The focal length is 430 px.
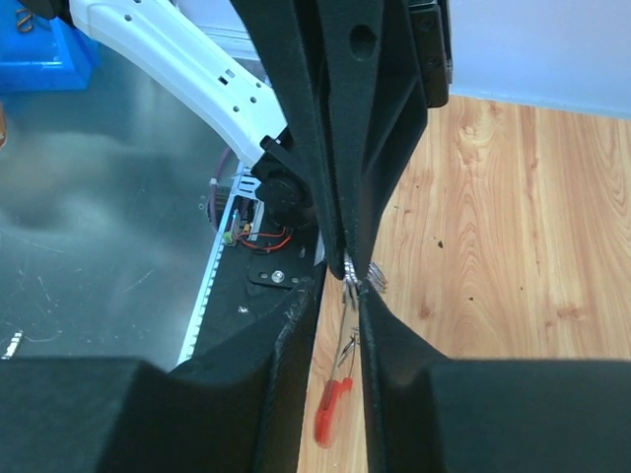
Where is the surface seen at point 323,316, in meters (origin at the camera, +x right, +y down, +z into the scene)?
(0.010, 0.088, 0.465)

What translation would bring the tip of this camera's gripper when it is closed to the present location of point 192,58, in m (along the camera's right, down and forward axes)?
(-0.113, -0.173, 0.228)

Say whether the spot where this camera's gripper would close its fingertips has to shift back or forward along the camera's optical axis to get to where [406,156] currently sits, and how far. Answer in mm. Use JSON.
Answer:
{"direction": "forward", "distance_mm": 26}

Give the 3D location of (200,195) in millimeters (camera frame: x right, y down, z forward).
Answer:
(-140, -50, 537)

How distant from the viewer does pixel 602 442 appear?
28 mm

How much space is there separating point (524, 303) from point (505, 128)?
26.3 cm

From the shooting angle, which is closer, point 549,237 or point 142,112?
point 549,237

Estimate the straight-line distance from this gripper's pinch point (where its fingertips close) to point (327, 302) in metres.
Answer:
0.33

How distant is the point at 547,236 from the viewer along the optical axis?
1.657 feet

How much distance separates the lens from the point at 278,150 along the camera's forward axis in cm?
38.3

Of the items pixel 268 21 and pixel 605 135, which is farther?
pixel 605 135

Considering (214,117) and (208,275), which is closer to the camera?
(214,117)

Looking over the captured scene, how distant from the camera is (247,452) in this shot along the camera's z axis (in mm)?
61

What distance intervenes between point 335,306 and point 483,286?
17.3 cm

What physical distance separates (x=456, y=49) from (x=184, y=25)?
0.41 meters

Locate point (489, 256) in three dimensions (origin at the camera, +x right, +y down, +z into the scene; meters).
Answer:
(0.209, 0.024, 0.494)

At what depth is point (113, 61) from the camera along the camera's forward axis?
64.5 centimetres

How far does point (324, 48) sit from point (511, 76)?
620 millimetres

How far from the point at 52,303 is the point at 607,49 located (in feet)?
2.57

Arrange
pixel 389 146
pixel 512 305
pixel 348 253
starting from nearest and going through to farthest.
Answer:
1. pixel 348 253
2. pixel 389 146
3. pixel 512 305

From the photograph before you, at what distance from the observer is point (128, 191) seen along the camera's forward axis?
0.54 m

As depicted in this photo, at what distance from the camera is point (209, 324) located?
0.46 meters

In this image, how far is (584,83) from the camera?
0.62 m

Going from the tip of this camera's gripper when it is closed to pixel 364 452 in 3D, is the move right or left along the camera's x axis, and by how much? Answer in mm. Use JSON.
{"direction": "right", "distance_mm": 40}

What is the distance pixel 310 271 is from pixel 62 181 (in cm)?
33.0

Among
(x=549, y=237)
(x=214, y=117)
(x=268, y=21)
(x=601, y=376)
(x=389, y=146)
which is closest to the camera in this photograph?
(x=601, y=376)

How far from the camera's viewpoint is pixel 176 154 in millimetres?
567
